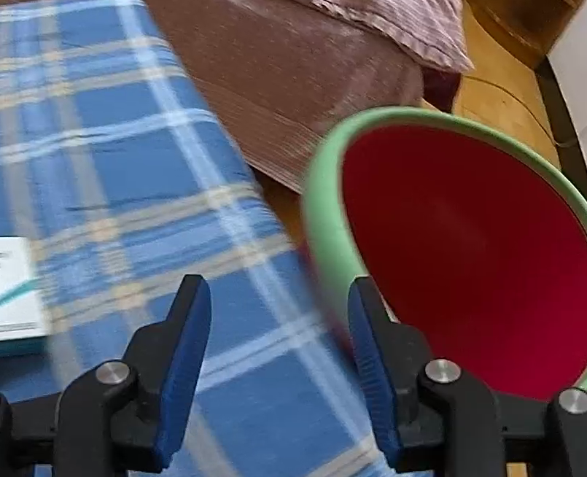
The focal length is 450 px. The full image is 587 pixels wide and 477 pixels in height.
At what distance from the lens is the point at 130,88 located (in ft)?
0.882

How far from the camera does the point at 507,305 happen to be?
368 mm

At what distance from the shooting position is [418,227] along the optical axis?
391 mm

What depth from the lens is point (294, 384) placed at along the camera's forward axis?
0.200 m

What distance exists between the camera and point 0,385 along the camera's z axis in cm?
15.3

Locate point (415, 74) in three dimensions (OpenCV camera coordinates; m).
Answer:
(0.201, -0.263, 0.679)

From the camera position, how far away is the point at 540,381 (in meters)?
0.280

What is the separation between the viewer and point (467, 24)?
207.0 cm

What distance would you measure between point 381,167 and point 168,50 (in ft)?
0.599

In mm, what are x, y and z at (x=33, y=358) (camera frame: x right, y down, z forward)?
(-110, 55, 166)

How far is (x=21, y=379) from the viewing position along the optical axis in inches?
6.24

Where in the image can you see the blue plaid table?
(14, 129)

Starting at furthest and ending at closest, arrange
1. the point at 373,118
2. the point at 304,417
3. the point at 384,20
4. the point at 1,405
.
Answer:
1. the point at 384,20
2. the point at 373,118
3. the point at 304,417
4. the point at 1,405

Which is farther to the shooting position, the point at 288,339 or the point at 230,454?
the point at 288,339

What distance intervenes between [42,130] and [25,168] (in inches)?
1.17

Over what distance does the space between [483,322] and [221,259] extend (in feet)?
0.927

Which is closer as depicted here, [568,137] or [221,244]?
[221,244]
